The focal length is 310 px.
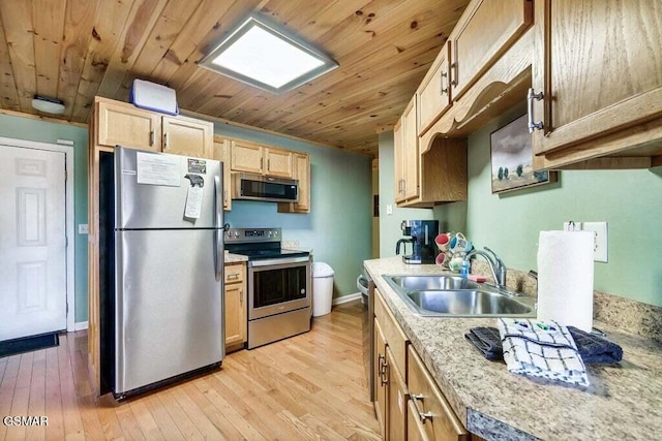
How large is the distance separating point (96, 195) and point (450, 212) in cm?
248

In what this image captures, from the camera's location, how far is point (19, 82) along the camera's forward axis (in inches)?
90.2

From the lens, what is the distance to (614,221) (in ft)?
2.93

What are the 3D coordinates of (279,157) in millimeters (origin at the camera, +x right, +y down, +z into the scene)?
(-569, -702, 3395)

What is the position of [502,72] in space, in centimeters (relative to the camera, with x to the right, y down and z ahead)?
(53, -46, 95)

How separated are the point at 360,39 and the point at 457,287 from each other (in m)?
1.52

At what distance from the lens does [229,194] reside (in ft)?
9.64

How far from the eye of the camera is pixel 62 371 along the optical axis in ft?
7.52

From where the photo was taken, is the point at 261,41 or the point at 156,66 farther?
the point at 156,66

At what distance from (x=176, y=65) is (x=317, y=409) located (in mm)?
2434

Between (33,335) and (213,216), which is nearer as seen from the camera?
(213,216)

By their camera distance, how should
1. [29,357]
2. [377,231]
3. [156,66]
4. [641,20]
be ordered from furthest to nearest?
[377,231] → [29,357] → [156,66] → [641,20]

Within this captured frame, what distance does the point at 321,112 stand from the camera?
3.00 m

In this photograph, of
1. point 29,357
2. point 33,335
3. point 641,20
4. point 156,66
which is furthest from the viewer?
point 33,335

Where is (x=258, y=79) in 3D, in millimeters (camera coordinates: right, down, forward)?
(-526, -1022, 2201)

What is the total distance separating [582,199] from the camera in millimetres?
1019

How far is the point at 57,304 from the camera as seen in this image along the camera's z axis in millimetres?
3066

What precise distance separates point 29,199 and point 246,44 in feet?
9.18

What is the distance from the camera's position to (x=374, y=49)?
1912 millimetres

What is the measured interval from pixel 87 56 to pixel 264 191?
1.68 metres

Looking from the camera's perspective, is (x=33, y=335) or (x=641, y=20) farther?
(x=33, y=335)

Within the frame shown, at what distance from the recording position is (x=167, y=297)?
6.72 ft

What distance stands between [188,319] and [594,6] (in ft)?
8.00
